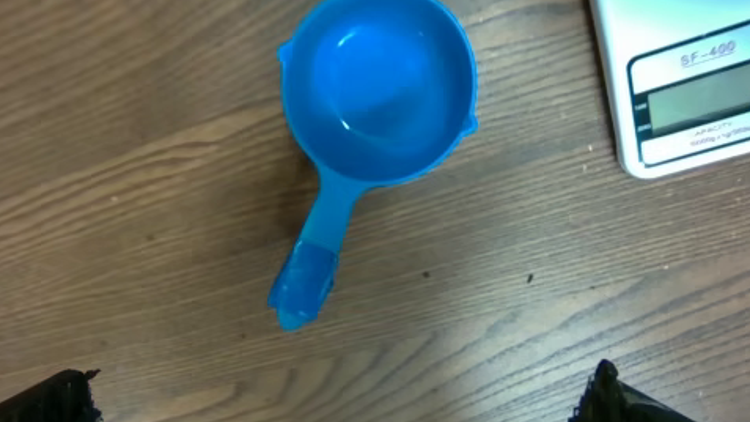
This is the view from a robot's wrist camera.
TCP to the scale at (725, 48), side/vertical/depth components?
1: left by 0.171 metres, down by 0.042 metres, forward by 0.167 metres
2: right by 0.171 metres, up by 0.042 metres, forward by 0.167 metres
3: left by 0.171 metres, up by 0.042 metres, forward by 0.167 metres
4: right by 0.171 metres, down by 0.042 metres, forward by 0.167 metres
2
How much reach is still needed along the approach axis to get level with the small blue scoop at (376, 59)?
1: 0.123 metres
2: 0.203 metres
2
Relative to the gripper's current aim, how far over and up or down is the small blue scoop at (376, 59)?
1: right by 0.017 metres, up by 0.031 metres
2: right by 0.017 metres, down by 0.031 metres
1
